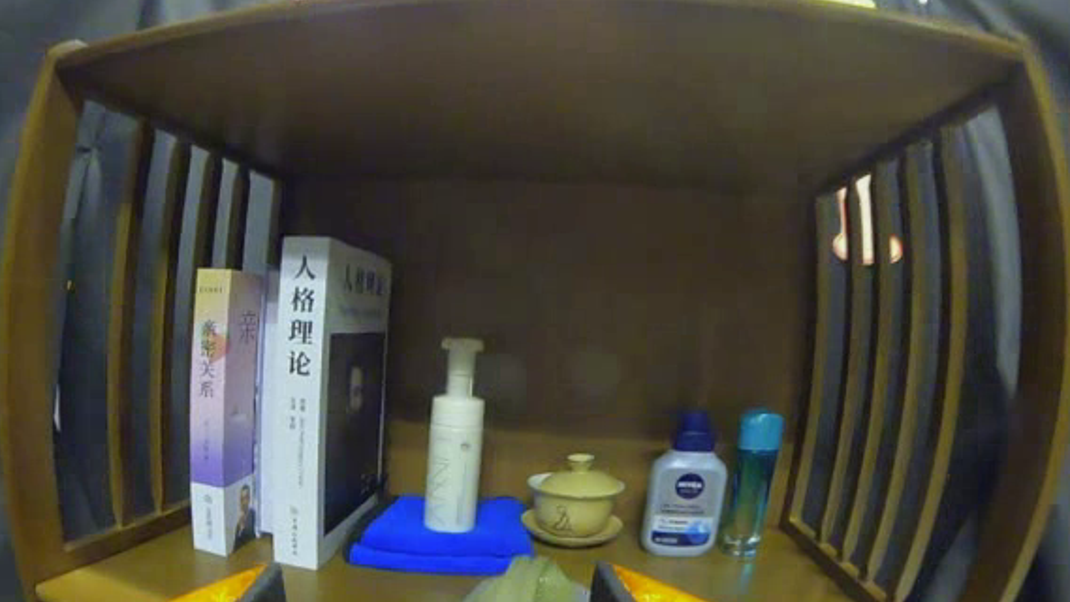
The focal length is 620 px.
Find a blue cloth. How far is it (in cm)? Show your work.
Pixel: (399, 546)
Endpoints: (361, 536), (527, 536)
Span in the image = 527 - 361 = 166 px
Actual span ~ 12.6 cm
Distance from the camera = focal length * actual span / span in the image = 620 * 12.6 / 166 = 47.1 cm
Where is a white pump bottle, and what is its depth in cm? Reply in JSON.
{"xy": [457, 414], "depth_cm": 48.6}
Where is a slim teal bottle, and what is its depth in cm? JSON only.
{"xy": [758, 433], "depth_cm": 44.3}
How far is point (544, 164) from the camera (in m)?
0.522
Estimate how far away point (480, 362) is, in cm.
59.0
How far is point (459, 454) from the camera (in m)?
0.483
